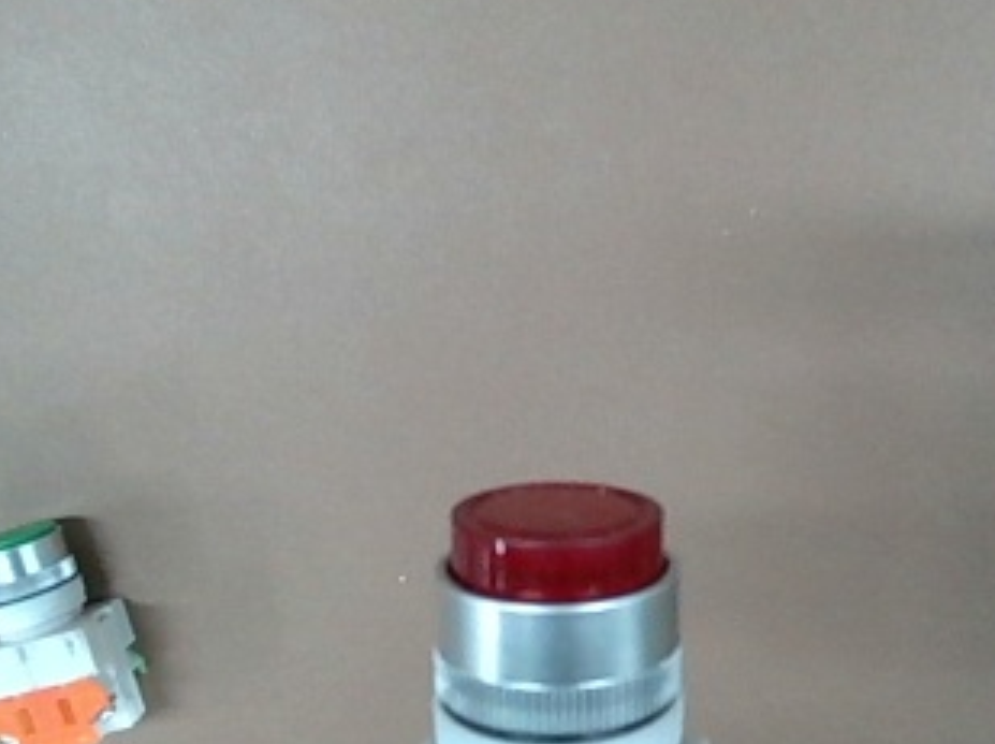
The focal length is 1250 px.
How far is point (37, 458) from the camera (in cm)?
36.1
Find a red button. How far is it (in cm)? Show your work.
Position in the image: (555, 542)
Opposite edges: (452, 542), (661, 542)
Size in the image = 661 − 452 = 209 px
Real size ≈ 2.3 cm
Depth = focal length × real size / size in the image = 1250 × 2.3 / 209 = 13.8 cm
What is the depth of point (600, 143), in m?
0.348
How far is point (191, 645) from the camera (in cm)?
37.3
